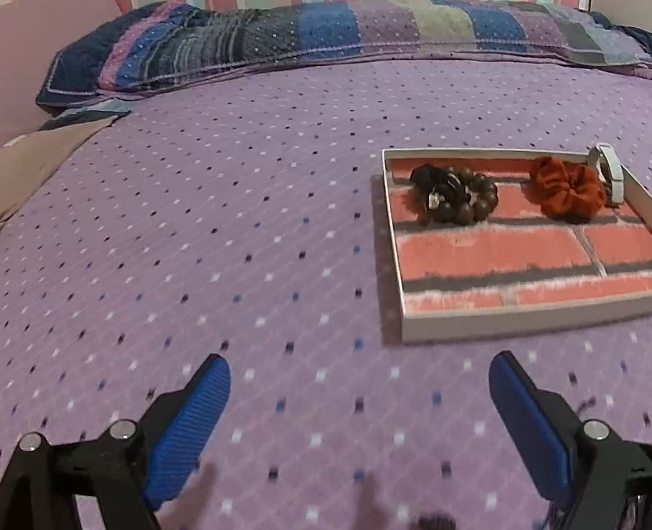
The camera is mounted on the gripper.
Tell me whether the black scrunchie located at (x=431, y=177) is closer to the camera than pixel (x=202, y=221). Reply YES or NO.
YES
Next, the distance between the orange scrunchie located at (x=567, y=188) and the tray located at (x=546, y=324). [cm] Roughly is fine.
19 centimeters
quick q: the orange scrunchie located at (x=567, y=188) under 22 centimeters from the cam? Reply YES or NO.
NO
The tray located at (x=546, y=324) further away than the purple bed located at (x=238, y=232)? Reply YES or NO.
NO
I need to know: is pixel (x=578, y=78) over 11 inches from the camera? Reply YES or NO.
YES
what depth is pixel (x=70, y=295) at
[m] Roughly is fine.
0.34 meters
